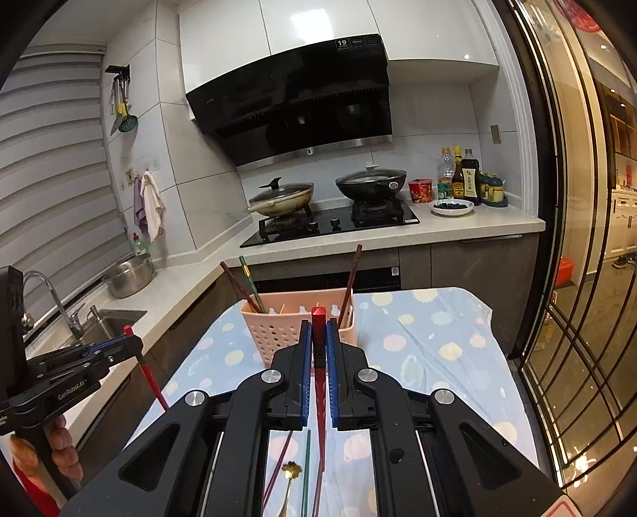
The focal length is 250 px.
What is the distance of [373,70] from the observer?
738 millimetres

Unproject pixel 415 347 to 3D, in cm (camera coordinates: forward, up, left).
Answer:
(43.2, -15.3, -18.2)

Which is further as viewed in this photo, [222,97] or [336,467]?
[222,97]

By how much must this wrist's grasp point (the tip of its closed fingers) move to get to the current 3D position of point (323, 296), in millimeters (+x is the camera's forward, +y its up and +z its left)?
(290, -13, -4)

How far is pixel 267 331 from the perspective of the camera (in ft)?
1.309

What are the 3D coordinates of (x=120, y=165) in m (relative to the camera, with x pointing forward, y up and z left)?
(0.855, 0.514, 0.998)

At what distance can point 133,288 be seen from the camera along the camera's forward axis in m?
0.835

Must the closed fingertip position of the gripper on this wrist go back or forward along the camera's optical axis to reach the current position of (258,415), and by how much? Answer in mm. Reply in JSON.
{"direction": "back", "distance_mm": 68}

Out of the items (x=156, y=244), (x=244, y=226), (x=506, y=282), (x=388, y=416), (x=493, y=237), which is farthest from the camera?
(x=244, y=226)

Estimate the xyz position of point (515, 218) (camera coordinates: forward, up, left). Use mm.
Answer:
(740, 195, -776)

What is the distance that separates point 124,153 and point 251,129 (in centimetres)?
68.5

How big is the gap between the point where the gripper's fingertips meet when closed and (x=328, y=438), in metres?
0.276

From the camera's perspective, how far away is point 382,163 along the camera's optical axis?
4.061 feet

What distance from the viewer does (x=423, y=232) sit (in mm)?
788

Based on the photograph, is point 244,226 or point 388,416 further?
point 244,226

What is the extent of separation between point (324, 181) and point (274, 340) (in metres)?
1.121

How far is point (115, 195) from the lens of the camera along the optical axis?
0.929 meters

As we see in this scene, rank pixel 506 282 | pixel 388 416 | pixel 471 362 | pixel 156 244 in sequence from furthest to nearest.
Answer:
pixel 156 244 > pixel 506 282 > pixel 471 362 > pixel 388 416

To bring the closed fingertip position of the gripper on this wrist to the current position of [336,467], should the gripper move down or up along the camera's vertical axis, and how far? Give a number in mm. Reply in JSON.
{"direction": "down", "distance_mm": 235}

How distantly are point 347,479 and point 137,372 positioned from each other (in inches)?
22.81

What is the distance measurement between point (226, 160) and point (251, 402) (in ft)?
4.734

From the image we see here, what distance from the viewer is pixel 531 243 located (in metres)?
0.717

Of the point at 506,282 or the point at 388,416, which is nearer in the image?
the point at 388,416

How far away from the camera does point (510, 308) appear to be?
86.4 centimetres

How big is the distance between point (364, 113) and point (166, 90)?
3.088ft

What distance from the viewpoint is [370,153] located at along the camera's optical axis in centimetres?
122.8

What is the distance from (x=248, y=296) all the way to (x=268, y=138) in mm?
1036
